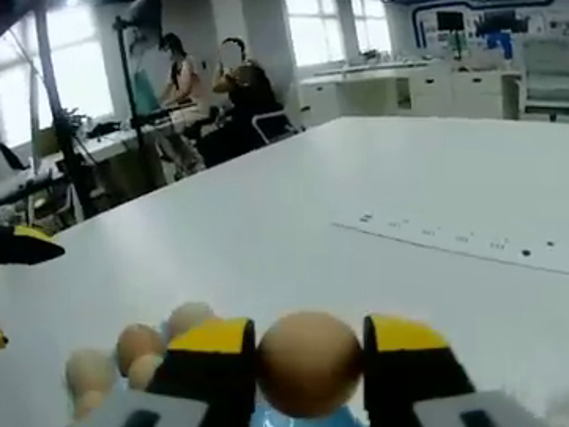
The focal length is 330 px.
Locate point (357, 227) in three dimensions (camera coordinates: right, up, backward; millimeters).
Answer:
(87, -18, -392)

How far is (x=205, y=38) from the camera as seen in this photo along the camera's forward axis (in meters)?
4.282

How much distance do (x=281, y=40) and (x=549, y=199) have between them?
442.7 centimetres

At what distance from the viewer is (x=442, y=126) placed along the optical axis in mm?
755

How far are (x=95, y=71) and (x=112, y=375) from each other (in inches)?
175.45

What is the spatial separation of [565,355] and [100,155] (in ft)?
6.670

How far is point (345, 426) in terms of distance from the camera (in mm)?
150

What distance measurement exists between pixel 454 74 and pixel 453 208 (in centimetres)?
217.5

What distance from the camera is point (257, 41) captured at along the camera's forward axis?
379.7 centimetres

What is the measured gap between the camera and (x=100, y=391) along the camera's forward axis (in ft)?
0.546

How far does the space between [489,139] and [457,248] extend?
433 mm

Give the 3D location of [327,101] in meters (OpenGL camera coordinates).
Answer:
(0.408, 1.081, -3.059)

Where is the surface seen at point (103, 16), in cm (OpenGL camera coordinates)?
(-248.6, 247.1, -332.6)

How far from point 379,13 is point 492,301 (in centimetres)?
687.6

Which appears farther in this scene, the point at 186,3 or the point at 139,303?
the point at 186,3

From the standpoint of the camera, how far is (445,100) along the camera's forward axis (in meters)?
2.157

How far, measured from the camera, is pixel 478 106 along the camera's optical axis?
6.507 ft

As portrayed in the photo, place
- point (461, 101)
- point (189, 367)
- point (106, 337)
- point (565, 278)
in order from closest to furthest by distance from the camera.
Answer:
point (189, 367)
point (565, 278)
point (106, 337)
point (461, 101)

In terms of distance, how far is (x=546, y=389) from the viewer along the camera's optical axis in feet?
0.449

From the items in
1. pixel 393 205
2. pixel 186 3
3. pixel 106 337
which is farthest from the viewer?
pixel 186 3

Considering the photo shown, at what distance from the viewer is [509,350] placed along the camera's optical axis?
0.178 meters

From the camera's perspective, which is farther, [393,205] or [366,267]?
[393,205]
